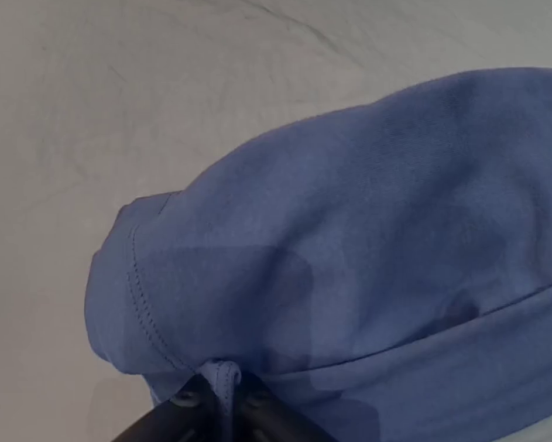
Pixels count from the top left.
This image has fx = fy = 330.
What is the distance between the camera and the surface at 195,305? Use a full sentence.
The distance between the lens and the surface at 195,305 is 10.0 centimeters.

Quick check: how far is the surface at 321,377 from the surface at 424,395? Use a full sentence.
The distance of the surface at 321,377 from the surface at 424,395 is about 4.3 centimeters.

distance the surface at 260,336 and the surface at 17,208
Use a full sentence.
The 3D distance between the surface at 260,336 and the surface at 17,208 comes to 14.1 centimeters.

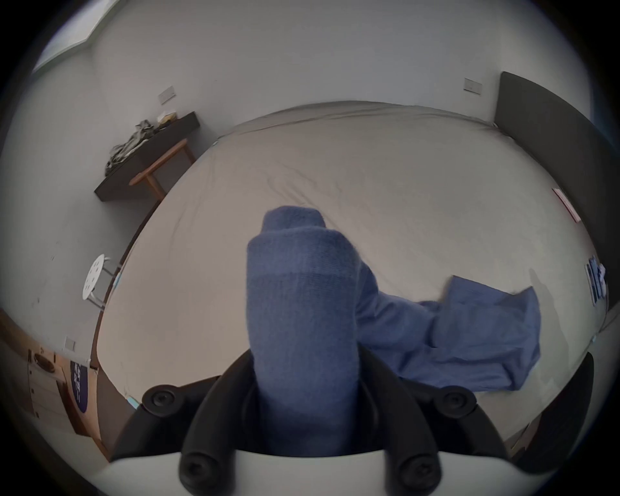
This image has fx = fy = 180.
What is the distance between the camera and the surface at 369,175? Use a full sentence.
The distance between the lens and the surface at 369,175 is 41.4 centimeters.

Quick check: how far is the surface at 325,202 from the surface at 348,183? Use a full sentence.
The distance of the surface at 325,202 from the surface at 348,183 is about 8.5 centimeters.

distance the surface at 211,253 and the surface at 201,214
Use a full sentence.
The 3D distance between the surface at 211,253 and the surface at 201,214 comes to 16.8 centimeters.

